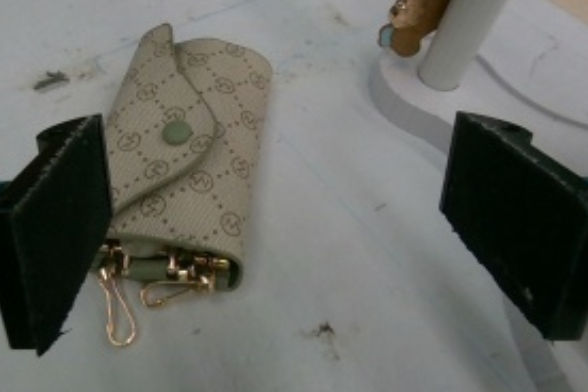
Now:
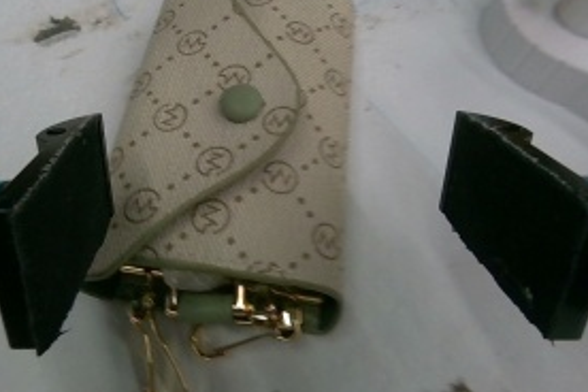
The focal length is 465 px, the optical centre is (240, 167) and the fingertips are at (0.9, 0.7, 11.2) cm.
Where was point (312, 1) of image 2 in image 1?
[236, 63]
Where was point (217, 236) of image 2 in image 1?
[156, 218]
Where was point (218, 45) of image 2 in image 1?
[165, 94]
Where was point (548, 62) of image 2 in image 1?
[407, 107]
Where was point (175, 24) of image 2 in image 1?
[137, 79]
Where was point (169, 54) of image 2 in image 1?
[131, 99]
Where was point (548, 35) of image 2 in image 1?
[410, 87]
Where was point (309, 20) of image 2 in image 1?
[232, 76]
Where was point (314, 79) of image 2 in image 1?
[232, 118]
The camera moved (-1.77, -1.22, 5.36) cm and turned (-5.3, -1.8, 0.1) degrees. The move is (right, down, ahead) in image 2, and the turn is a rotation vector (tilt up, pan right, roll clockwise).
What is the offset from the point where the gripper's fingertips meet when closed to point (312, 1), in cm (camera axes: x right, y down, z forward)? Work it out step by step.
In image 1: (236, 63)
Lens distortion: small
Without the rotation = (236, 63) rotated by (5.3, 1.8, -0.1) degrees = (250, 17)
Parallax in x = 250 - 312 = -62 px
Pixels from centre = 250 - 240 = 10 px
Depth = (focal length · move right - pixels from centre · move ahead) / parallax = (465 · (-1.77) - 10 · 5.36) / (-62) = (-823.05 - 53.6) / (-62) = -876.65 / (-62) = 14.1 cm
Right of the camera = (x - centre x) · depth / focal length = (312 - 240) · 14.1 / 465 = 2.2 cm
Down from the camera = (y - centre y) · depth / focal length = (1 - 167) · 14.1 / 465 = -5.0 cm
Offset = (right, down, depth) - fingertips = (2.2, -5.0, 14.1) - (0.9, 0.7, 11.2) = (1.3, -5.7, 2.9) cm
Between the fingers? no
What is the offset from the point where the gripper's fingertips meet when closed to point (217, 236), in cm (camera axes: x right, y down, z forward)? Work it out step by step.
In image 1: (156, 218)
Lens distortion: small
Without the rotation = (156, 218) rotated by (5.3, 1.8, -0.1) degrees = (172, 175)
Parallax in y = 175 - 236 = -61 px
Pixels from centre = 175 - 167 = 8 px
Depth = (focal length · move down - pixels from centre · move ahead) / parallax = (465 · (-1.22) - 8 · 5.36) / (-61) = (-567.3 - 42.88) / (-61) = -610.18 / (-61) = 10.0 cm
Right of the camera = (x - centre x) · depth / focal length = (217 - 240) · 10.0 / 465 = -0.5 cm
Down from the camera = (y - centre y) · depth / focal length = (236 - 167) · 10.0 / 465 = 1.5 cm
Offset = (right, down, depth) - fingertips = (-0.5, 1.5, 10.0) - (0.9, 0.7, 11.2) = (-1.4, 0.8, -1.2) cm
Between the fingers? yes
